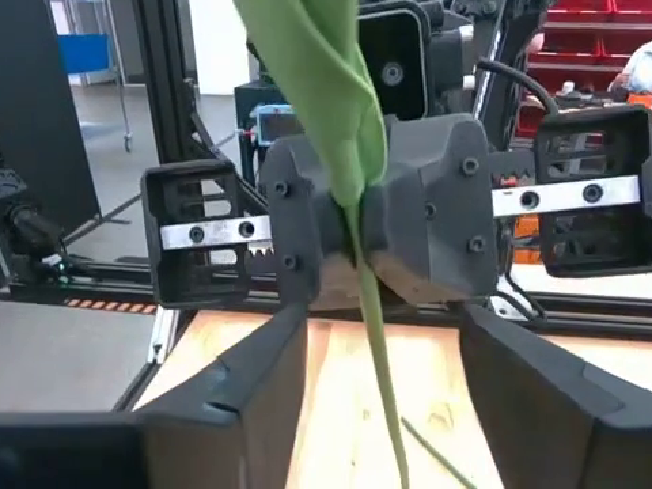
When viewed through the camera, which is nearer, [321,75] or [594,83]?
[321,75]

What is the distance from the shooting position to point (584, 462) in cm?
5.9

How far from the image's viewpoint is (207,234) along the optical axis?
16.8 centimetres

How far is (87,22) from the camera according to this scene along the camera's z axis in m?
3.660

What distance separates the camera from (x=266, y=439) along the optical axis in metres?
0.074

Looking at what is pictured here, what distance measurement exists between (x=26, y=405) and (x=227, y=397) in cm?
184.9

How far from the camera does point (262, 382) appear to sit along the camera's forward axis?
2.74 inches

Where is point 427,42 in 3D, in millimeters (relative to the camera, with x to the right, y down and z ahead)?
(39, -77, 166)

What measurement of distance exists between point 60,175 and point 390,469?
2.803 metres

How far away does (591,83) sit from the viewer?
3.256 metres

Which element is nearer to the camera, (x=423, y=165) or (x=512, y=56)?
(x=423, y=165)

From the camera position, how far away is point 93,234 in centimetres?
281.5

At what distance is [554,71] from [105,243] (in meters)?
3.449

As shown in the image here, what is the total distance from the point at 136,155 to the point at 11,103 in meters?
1.832

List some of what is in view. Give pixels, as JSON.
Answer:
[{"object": "stem", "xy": [374, 338]}]

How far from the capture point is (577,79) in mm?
3292

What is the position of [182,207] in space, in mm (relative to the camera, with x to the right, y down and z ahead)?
(-58, -15, 180)

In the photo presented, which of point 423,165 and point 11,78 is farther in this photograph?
point 11,78
